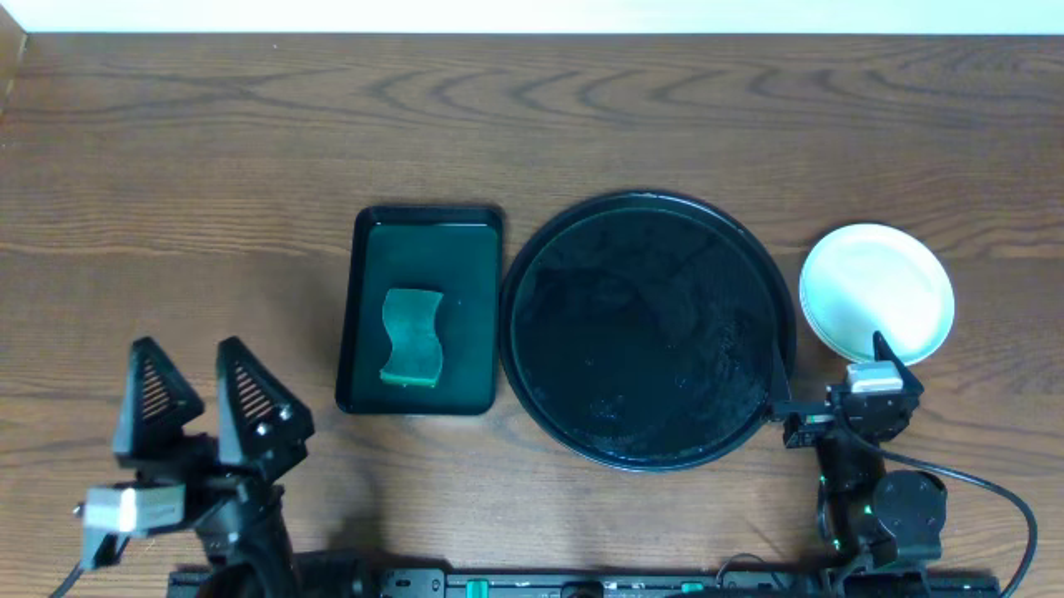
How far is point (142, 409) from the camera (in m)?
0.514
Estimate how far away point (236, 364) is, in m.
0.484
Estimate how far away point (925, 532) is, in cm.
58.2
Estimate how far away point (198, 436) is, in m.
0.565
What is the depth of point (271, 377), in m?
0.506
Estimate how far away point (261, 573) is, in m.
0.525
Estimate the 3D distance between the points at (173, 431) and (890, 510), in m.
0.541
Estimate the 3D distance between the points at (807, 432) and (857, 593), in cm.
14.1
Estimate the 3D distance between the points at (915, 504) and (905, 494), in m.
0.010
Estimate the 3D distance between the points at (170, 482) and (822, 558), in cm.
56.7
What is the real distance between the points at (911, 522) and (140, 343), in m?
0.581
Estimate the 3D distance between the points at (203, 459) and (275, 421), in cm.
5.2
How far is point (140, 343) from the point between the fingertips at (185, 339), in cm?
3.8
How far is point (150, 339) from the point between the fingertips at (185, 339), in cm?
3.8
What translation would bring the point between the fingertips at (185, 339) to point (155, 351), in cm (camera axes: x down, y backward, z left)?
0.9, -2.3, 3.1
